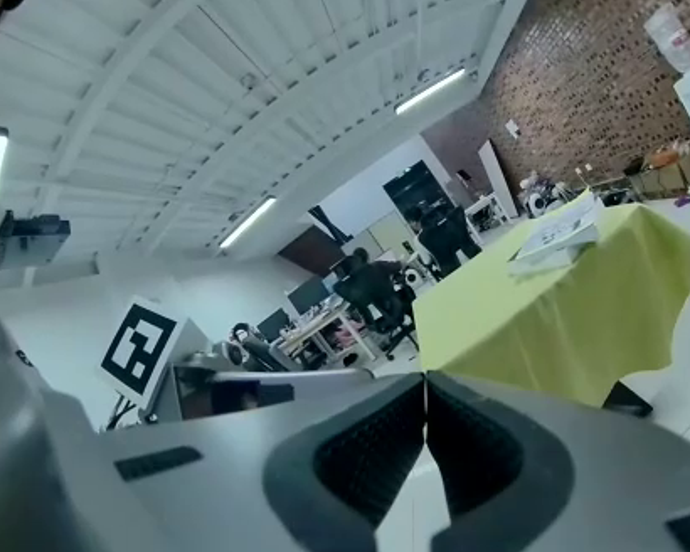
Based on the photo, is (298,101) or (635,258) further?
(298,101)

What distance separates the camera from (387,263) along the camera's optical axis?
8.652ft

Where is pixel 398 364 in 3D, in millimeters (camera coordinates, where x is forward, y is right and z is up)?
(2468, 498, -895)

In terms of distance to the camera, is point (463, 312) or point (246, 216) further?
point (246, 216)

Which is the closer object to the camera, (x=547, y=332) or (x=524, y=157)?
(x=547, y=332)

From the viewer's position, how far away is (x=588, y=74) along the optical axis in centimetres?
134.6

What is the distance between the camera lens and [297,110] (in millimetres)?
2599

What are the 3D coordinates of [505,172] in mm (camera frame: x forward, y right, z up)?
(4350, 3311, 2214)

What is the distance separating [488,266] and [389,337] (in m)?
2.151

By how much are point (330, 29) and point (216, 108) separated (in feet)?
4.226

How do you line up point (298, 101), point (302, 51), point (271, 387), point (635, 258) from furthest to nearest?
point (298, 101), point (302, 51), point (635, 258), point (271, 387)

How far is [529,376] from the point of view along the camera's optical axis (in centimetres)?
40.1

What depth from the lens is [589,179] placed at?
2.191 meters

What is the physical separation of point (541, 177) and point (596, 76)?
2.245m

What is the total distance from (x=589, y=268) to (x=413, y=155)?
5.466m

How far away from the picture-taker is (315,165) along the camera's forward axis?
13.397 ft

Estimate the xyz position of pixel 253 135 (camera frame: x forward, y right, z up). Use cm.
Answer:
(261.9, -107.7, 149.3)

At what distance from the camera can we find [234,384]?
0.165 m

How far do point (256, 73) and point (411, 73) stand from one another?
91.18 inches

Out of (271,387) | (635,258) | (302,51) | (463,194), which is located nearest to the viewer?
(271,387)

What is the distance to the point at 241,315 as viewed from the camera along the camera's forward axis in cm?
411.0

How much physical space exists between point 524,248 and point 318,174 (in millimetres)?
4232

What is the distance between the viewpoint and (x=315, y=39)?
1867 millimetres
